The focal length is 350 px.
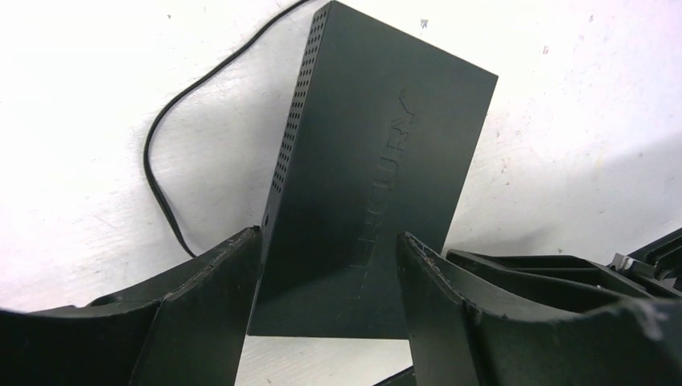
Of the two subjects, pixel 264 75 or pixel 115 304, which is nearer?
pixel 115 304

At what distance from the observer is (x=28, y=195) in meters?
0.14

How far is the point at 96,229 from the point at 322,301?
11.1cm

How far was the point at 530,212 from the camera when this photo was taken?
255 millimetres

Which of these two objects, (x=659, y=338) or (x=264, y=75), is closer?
(x=659, y=338)

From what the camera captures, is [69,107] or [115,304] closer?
[115,304]

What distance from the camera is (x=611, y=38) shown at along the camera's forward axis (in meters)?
0.24

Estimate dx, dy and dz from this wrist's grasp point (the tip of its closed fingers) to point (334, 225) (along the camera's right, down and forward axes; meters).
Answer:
(0.003, -0.003, 0.023)

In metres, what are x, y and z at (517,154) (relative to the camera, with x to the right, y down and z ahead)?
(0.122, -0.029, 0.236)

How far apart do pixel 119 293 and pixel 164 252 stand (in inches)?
3.73

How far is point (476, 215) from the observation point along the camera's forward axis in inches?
9.30

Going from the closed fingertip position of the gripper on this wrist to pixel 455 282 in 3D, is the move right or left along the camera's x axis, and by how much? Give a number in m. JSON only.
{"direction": "right", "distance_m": 0.035}

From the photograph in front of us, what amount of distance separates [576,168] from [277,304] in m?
0.24

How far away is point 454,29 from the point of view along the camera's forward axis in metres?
0.20

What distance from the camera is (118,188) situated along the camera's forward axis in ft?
0.51

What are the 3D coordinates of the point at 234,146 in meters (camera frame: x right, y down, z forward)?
(-0.051, -0.025, 0.169)

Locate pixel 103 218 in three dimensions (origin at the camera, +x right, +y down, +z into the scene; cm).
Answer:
(-10.7, 0.9, 15.6)

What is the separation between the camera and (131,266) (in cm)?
16.5

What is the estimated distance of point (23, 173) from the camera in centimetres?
14.2

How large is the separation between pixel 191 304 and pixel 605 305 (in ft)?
0.54

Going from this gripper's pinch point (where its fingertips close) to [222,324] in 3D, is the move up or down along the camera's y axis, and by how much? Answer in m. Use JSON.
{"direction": "down", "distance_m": 0.022}

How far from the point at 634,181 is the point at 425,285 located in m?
0.30

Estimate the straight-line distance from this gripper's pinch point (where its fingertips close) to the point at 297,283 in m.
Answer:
0.04

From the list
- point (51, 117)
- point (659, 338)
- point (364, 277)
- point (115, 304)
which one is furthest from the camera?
point (364, 277)

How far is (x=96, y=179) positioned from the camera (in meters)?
0.15

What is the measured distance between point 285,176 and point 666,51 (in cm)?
31.2

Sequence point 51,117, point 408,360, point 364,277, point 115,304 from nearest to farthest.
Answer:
point 115,304 → point 51,117 → point 364,277 → point 408,360
